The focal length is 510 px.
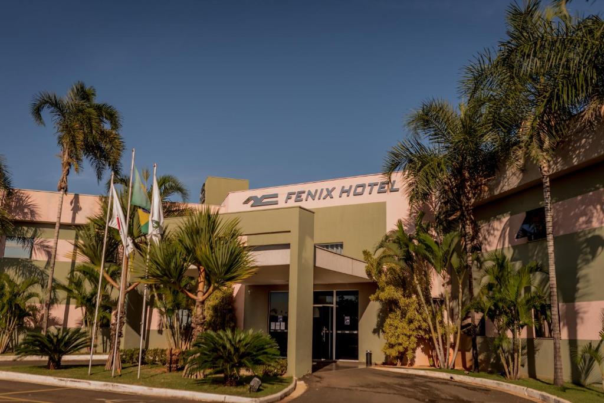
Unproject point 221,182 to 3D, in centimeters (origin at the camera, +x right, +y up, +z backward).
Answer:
(-484, 113, -3089)

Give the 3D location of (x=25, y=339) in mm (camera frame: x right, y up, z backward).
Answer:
(-8371, -4172, -15547)

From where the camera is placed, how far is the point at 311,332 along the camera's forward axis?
57.3ft

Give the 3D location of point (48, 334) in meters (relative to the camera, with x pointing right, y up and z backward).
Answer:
(-7.94, -4.18, -16.11)

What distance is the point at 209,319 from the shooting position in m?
23.4

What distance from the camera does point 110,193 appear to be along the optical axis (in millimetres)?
16438

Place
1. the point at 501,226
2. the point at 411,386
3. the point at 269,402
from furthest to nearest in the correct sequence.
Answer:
the point at 501,226 → the point at 411,386 → the point at 269,402

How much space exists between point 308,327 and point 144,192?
6.92 meters

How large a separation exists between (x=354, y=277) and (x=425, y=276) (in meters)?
2.80

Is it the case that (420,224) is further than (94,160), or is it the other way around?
(94,160)

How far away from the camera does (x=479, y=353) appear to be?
19.7 meters

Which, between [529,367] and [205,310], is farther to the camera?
[205,310]

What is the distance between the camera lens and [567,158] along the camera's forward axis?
1562 cm

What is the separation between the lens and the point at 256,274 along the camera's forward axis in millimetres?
20328

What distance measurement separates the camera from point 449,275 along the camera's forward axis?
21.9 m

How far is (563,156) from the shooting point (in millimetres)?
15766

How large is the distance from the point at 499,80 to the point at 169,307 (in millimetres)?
15623

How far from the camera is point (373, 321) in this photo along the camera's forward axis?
22.1m

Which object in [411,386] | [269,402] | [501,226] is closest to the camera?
[269,402]

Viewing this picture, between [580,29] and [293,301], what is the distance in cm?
1125

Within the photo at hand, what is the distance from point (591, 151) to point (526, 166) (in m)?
2.83

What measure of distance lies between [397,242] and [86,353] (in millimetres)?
14940

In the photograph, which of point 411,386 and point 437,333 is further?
point 437,333
